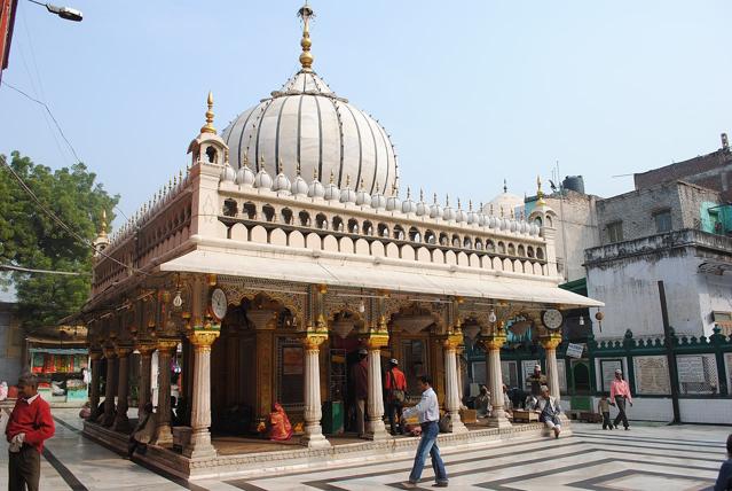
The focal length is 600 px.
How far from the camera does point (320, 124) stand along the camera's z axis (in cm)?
1347

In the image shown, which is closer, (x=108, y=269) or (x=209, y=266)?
(x=209, y=266)

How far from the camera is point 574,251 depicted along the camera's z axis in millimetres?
28047

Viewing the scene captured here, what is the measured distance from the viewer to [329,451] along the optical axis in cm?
951

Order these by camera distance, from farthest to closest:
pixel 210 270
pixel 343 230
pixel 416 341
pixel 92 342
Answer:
pixel 92 342 → pixel 416 341 → pixel 343 230 → pixel 210 270

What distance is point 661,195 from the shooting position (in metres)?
25.8

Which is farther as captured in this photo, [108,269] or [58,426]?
[58,426]

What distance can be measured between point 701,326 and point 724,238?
3.94 meters

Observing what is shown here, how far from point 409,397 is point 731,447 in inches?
368

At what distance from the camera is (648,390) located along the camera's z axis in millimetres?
15453

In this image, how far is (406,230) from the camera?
11.5 metres

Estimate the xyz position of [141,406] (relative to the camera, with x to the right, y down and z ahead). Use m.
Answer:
(-4.16, 2.98, 11.06)

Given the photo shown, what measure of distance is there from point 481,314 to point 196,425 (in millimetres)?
6248

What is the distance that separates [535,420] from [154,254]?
879cm

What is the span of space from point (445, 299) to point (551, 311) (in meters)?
3.03

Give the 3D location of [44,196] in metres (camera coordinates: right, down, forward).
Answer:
(-15.32, -2.32, 28.44)

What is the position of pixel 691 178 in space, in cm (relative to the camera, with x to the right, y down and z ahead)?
(1627, -335, 2988)

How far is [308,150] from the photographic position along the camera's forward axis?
13094 mm

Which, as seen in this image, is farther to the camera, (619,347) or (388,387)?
(619,347)

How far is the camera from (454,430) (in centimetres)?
1137

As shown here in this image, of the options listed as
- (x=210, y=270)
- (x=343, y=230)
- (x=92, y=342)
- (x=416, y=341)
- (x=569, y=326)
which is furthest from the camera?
(x=569, y=326)

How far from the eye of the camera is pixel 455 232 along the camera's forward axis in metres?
12.2

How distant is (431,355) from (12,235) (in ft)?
72.2
